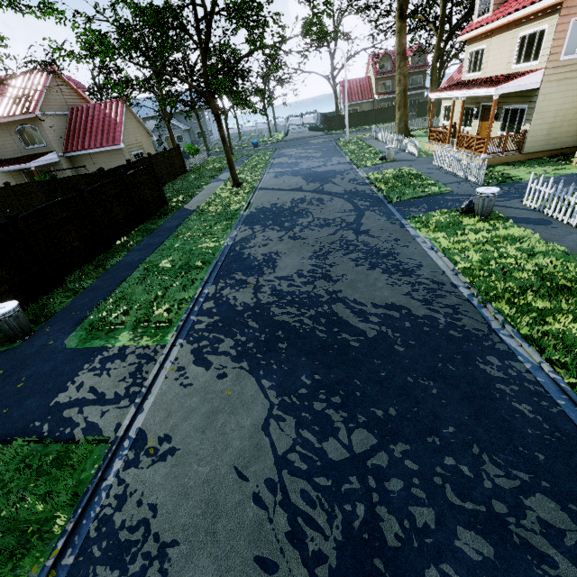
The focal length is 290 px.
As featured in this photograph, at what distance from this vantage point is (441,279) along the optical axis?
738 centimetres

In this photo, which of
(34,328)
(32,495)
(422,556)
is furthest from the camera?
(34,328)

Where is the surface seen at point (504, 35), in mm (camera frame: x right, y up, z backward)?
(11384, 13333, -15211)

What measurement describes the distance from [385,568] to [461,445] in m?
1.80

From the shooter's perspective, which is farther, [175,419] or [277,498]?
[175,419]

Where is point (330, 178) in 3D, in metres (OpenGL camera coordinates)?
(2.69, 7.02, -18.48)

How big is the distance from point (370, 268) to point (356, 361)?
3.61m

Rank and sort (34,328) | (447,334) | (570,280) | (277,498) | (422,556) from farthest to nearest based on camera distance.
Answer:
(34,328), (570,280), (447,334), (277,498), (422,556)

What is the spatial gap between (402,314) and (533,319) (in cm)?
232

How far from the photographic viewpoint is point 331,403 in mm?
4746

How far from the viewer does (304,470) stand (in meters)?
3.94

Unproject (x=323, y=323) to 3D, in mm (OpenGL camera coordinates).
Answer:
(782, -782, -6500)

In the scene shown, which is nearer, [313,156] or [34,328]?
[34,328]

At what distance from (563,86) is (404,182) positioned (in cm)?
793

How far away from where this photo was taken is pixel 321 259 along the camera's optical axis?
9164mm

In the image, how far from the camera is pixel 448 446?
3945 mm

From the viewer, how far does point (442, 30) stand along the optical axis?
1158 inches

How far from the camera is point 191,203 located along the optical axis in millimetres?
17531

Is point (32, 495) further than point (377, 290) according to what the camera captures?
No

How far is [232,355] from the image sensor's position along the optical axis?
6.04 metres

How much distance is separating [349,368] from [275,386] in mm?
1393

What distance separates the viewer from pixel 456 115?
20672mm

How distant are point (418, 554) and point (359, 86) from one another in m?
60.5
